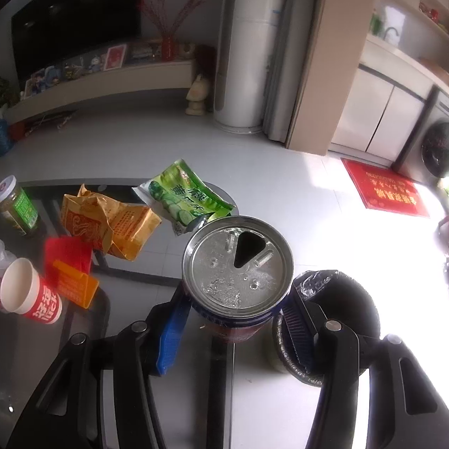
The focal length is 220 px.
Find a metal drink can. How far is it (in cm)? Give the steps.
Position in the image: (237, 264)
Opposite edges: (198, 231), (275, 312)
Span in pixels = √((275 - 198)² + (312 - 231)²) = 112 px
Actual span ≈ 5.0 cm
Depth = focal length × actual span / span in pixels = 220 × 5.0 / 112 = 9.8 cm
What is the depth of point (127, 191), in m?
0.36
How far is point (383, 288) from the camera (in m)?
0.78
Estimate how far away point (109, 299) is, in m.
0.65
